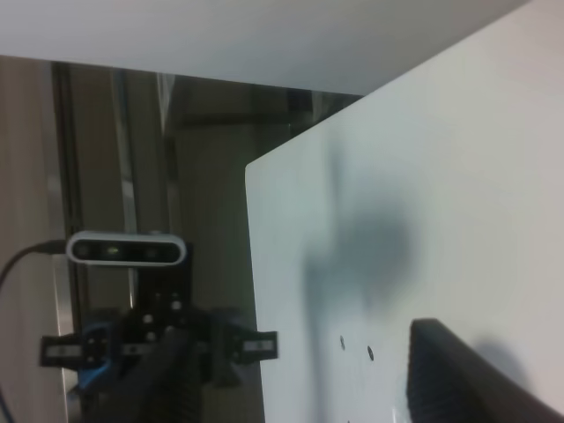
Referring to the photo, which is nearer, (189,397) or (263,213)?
(189,397)

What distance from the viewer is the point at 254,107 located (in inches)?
59.73

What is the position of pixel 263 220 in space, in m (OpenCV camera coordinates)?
(-0.023, 0.007, 0.712)

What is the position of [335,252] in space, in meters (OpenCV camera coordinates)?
(0.050, 0.034, 0.482)

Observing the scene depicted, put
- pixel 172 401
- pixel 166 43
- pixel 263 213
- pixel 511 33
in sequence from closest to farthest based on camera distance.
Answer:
pixel 172 401 < pixel 511 33 < pixel 166 43 < pixel 263 213

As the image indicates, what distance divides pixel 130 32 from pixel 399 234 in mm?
225

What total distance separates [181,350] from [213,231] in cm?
138.5

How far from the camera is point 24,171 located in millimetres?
1328

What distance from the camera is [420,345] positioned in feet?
0.361

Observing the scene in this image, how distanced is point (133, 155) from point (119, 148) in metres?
0.040

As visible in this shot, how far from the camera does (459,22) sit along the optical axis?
0.998ft

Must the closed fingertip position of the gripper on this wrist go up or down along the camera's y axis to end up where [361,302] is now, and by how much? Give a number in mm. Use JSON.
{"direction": "down", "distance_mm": 41}

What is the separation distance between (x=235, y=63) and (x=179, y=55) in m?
0.040

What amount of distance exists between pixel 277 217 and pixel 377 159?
0.263 m

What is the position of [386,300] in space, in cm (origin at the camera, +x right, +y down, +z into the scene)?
(7.8, 6.3, 39.5)

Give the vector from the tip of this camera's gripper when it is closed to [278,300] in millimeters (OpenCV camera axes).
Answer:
(-7, 76, 543)

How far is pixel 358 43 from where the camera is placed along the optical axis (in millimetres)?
345

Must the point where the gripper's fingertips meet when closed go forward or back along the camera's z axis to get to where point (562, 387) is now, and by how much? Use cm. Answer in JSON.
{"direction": "forward", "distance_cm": 12.3}

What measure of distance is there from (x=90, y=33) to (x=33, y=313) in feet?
3.601

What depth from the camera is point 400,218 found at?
1.240ft

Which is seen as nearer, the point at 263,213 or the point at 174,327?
the point at 174,327

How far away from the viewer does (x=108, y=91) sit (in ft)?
4.592

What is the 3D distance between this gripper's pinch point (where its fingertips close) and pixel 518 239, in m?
0.185

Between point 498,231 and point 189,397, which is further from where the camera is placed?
point 498,231

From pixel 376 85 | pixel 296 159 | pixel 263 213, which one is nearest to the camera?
pixel 376 85

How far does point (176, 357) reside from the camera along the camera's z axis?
9.9 cm

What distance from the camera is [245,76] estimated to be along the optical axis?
0.407 metres
